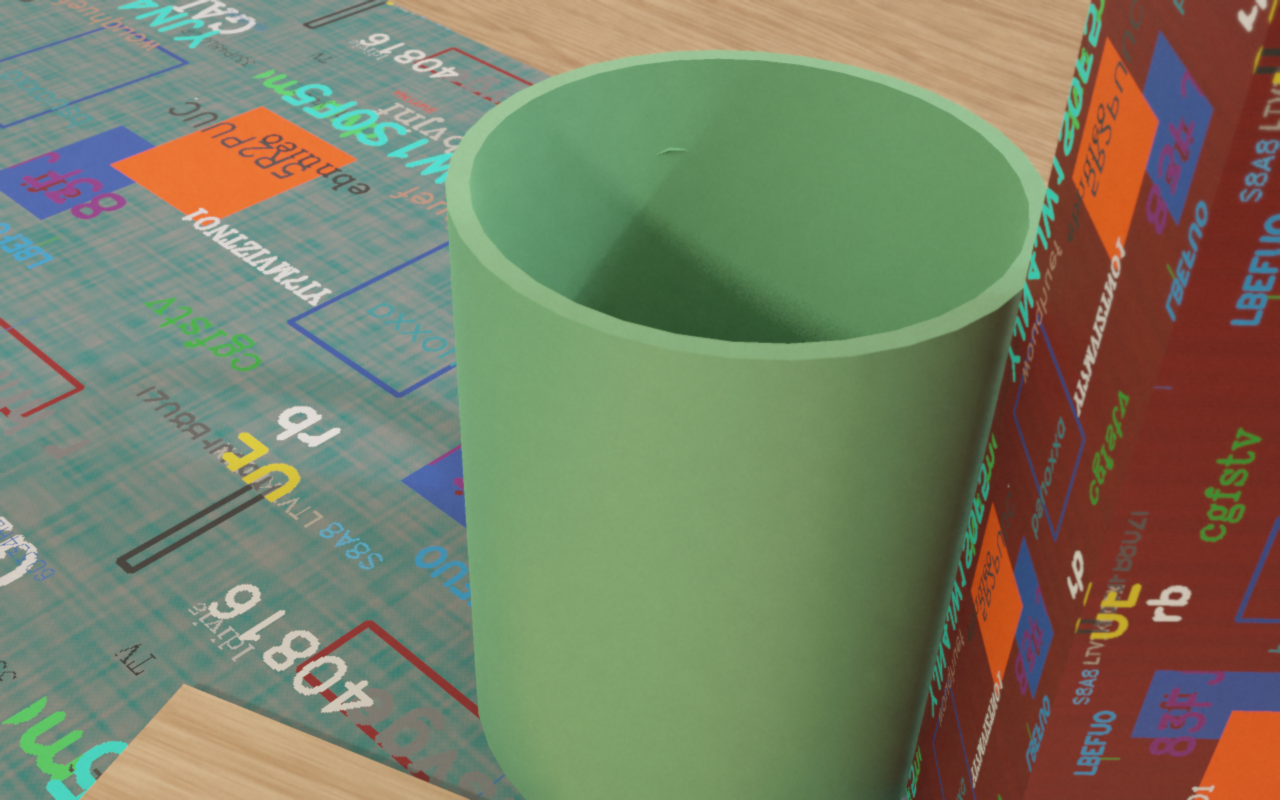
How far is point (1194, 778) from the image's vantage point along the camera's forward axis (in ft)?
0.524

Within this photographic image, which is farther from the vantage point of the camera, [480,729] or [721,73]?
[480,729]

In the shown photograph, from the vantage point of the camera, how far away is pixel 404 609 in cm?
25.5

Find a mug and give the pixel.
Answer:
(712, 478)

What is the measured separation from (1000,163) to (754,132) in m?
0.042

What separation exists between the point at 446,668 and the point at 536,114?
0.318 feet

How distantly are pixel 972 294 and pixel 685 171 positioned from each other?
0.049 metres

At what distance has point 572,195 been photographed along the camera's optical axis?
0.713ft

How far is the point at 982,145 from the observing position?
0.197 meters

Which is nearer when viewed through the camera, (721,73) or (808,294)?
(721,73)

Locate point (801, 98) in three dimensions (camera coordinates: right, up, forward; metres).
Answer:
(0.024, 0.045, 0.215)

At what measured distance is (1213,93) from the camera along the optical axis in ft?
0.375

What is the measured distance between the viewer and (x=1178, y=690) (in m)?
0.150

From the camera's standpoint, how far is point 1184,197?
0.120 meters

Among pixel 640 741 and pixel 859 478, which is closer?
pixel 859 478

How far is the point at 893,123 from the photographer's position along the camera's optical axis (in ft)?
0.689

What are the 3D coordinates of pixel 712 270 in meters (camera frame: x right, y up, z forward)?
(0.012, 0.021, 0.236)

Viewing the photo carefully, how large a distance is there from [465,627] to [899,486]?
0.105 m
